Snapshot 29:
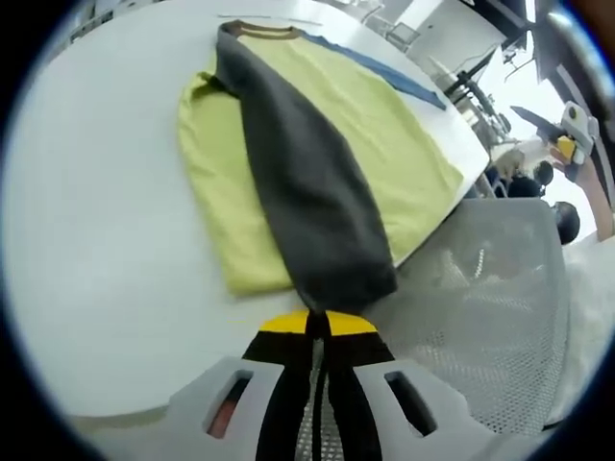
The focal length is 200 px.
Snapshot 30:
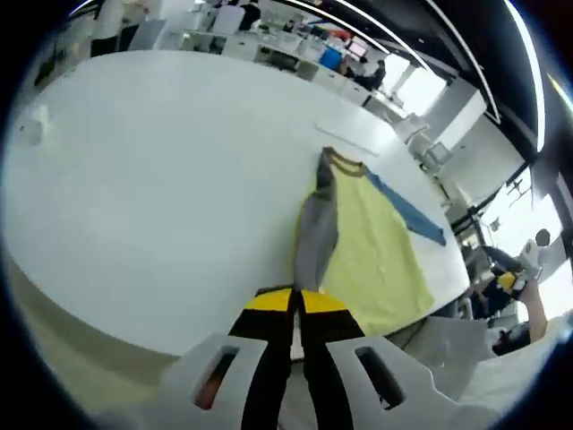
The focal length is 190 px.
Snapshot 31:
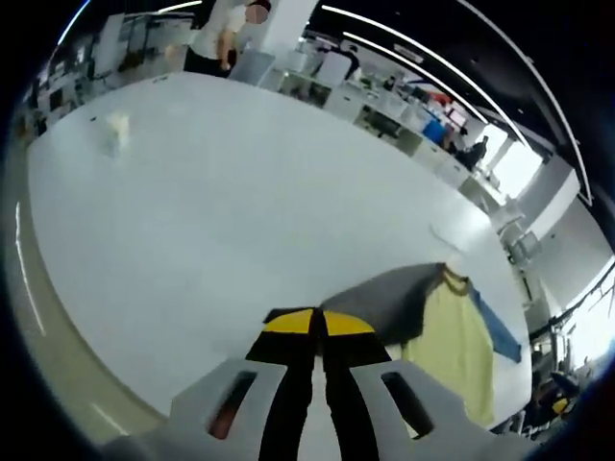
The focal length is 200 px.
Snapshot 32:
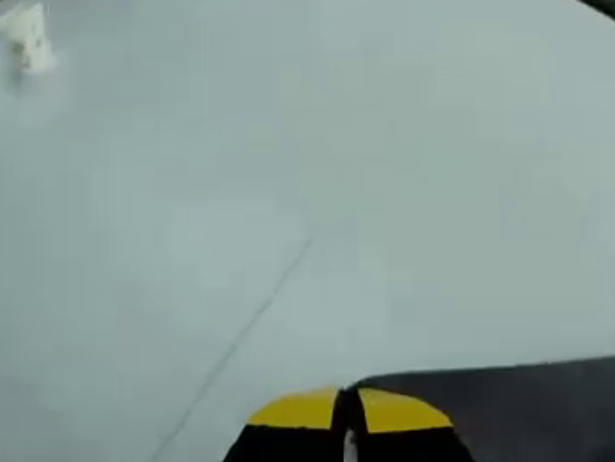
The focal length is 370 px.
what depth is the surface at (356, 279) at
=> 7.5in
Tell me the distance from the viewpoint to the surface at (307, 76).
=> 11.5in
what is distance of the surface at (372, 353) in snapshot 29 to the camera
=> 2.6in
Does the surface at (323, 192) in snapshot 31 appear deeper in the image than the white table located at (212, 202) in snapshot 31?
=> yes
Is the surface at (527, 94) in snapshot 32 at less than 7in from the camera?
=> no
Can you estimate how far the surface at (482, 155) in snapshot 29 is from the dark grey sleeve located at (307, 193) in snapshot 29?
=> 26.4in
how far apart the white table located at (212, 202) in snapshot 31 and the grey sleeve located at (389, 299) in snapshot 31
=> 13.7in
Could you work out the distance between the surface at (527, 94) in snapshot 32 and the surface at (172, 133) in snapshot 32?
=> 12.5in
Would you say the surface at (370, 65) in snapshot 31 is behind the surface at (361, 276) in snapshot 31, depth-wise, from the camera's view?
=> yes
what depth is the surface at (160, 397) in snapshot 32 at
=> 6.1in
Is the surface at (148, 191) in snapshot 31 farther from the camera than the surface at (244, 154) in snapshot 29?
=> yes
